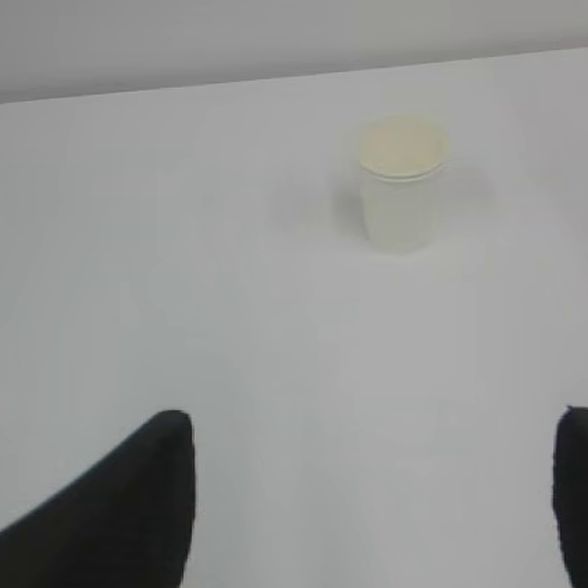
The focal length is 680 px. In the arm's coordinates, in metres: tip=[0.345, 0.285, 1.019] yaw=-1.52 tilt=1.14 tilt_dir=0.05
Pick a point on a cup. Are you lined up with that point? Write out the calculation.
Cup: pixel (401, 182)
Spot straight below the gripper: below the picture
Gap right in the picture ~ 0.023 m
Gap up in the picture ~ 0.319 m
Picture right, in the arm's axes = (cos(yaw), sin(yaw)) = (cos(-1.52), sin(-1.52)) = (0.051, -0.999)
Picture up, in the arm's axes = (-sin(yaw), cos(yaw)) = (0.999, 0.051)
Move = gap right * picture right + gap up * picture up = 0.023 * (0.051, -0.999) + 0.319 * (0.999, 0.051) = (0.320, -0.007) m
Goal = tip + move = (0.345, 0.285) + (0.320, -0.007) = (0.665, 0.278) m
Distance to move = sqrt(0.320**2 + (-0.007)**2) = 0.320 m
Lined up (within 0.02 m)? 0.320 >= 0.02, so no
